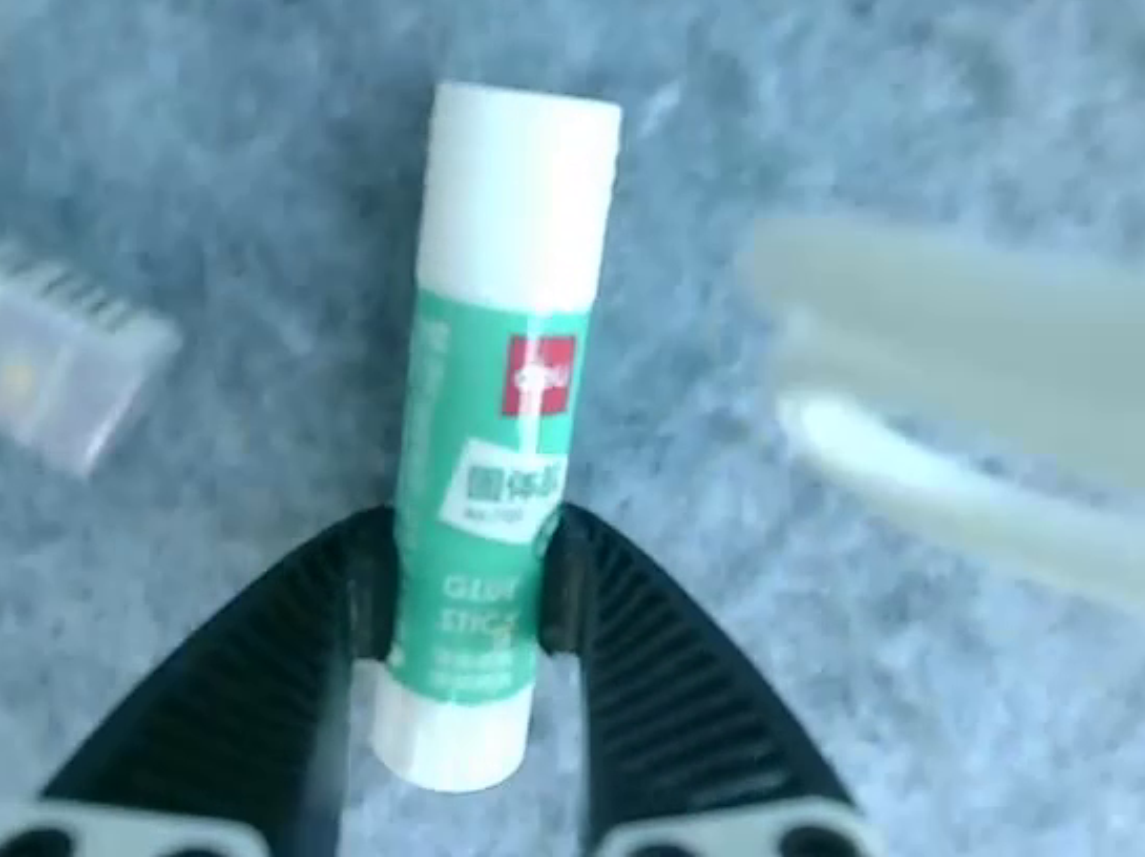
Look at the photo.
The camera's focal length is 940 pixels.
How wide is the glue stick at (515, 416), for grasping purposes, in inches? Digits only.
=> 0.7
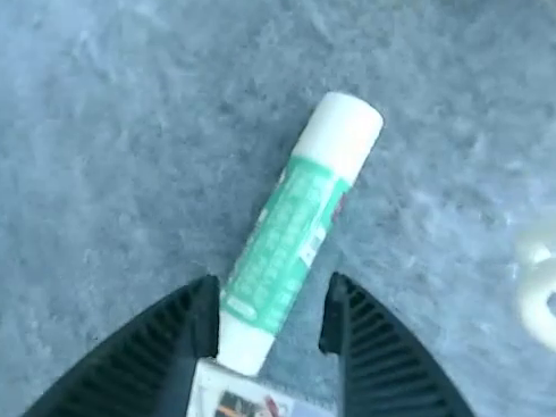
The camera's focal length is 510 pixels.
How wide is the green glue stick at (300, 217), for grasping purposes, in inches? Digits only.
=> 0.7
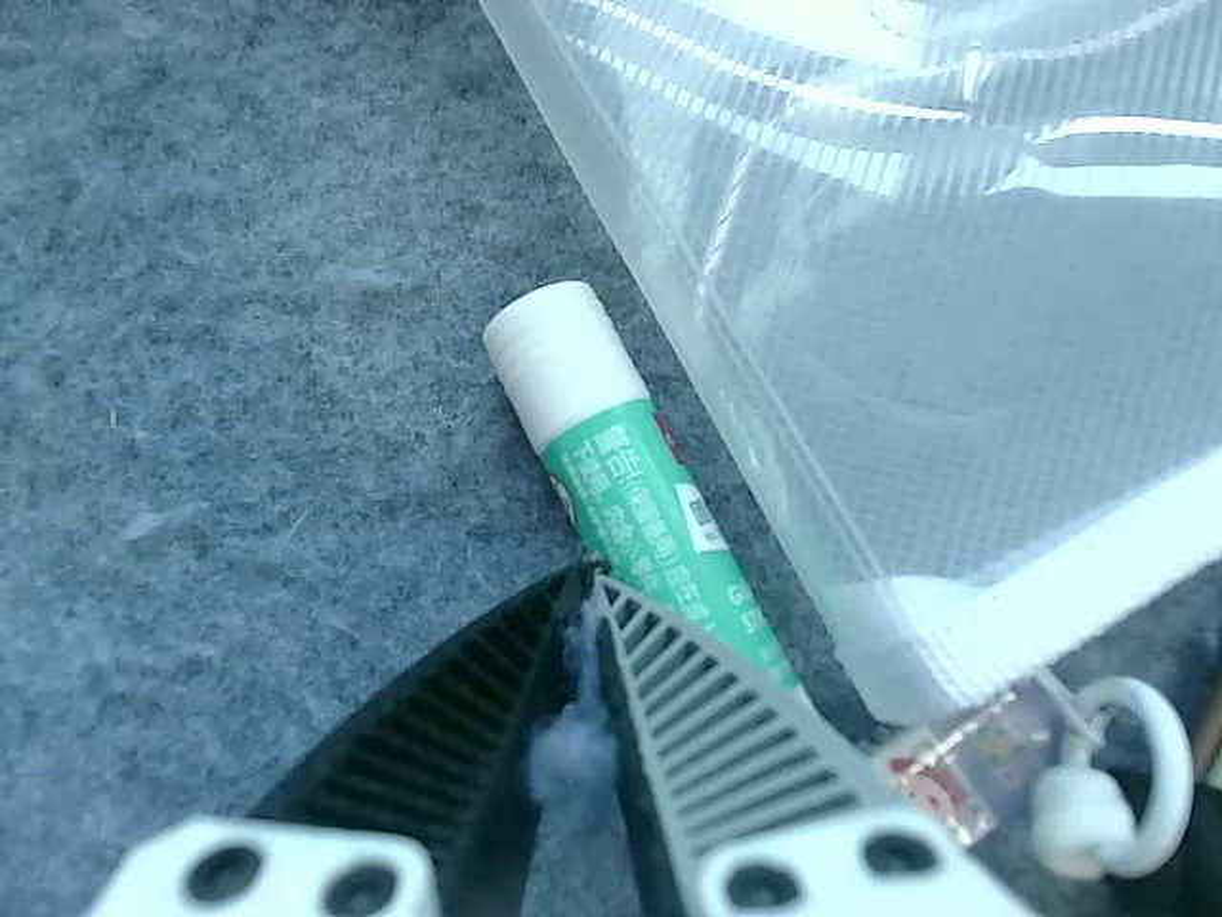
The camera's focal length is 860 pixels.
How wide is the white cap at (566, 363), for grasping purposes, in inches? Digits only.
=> 0.8
